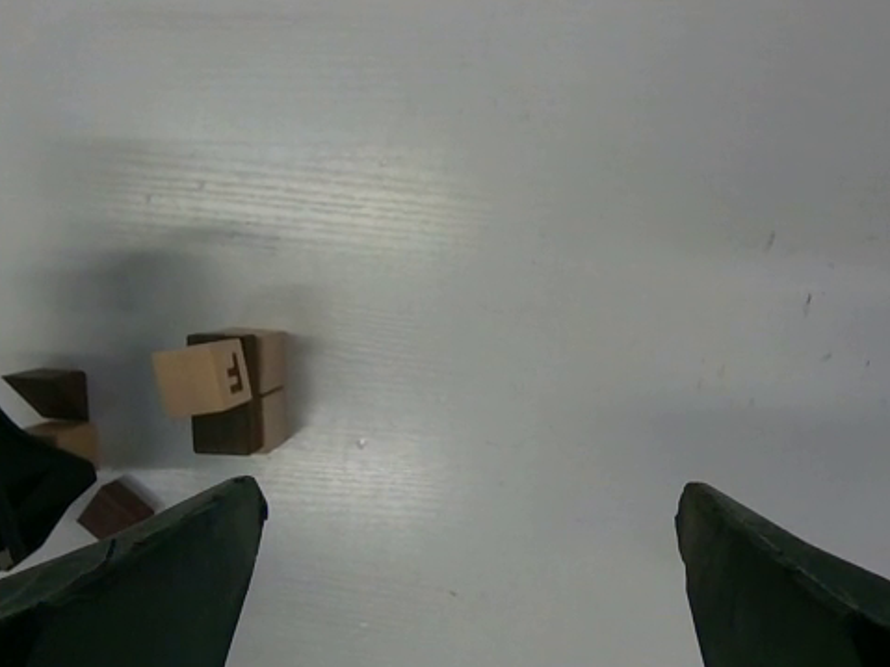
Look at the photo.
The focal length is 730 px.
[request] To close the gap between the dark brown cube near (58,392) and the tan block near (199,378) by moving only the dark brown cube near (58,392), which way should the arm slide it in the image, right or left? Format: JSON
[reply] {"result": "right"}
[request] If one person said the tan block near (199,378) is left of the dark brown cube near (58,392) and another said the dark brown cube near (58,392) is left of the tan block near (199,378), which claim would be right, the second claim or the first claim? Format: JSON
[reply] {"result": "the second claim"}
